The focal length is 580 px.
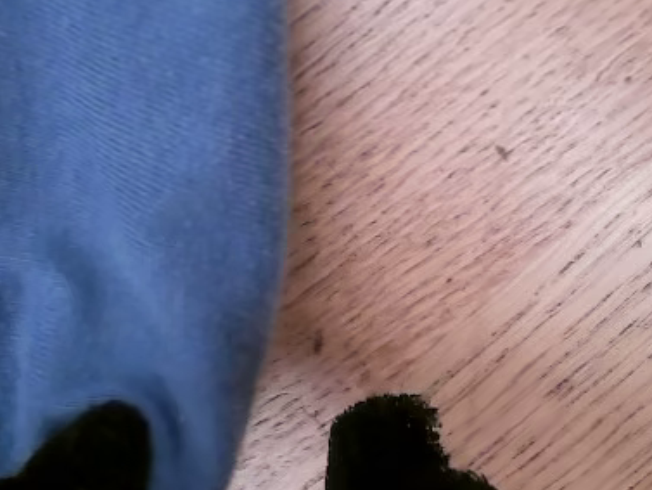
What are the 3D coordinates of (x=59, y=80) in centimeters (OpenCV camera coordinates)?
(-4.7, -2.9, 10.1)

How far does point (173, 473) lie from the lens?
0.11 metres

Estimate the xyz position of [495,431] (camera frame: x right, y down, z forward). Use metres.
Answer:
(0.029, 0.032, 0.105)

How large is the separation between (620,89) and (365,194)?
1.70 inches

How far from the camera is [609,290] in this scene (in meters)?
0.10

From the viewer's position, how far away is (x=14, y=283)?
0.11 m

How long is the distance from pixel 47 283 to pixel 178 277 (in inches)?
1.13

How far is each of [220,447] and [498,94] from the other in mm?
78

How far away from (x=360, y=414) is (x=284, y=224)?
3.3 cm

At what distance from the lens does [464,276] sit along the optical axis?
10.1 centimetres

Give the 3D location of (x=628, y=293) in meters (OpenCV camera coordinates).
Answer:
(0.049, 0.008, 0.100)

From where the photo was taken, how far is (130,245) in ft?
0.33

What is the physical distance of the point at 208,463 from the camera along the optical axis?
10.7 centimetres

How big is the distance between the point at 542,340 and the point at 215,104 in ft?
0.22

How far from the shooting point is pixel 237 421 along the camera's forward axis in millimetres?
106

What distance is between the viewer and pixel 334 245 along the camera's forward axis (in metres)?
0.10

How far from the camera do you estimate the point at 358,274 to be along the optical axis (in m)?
0.10
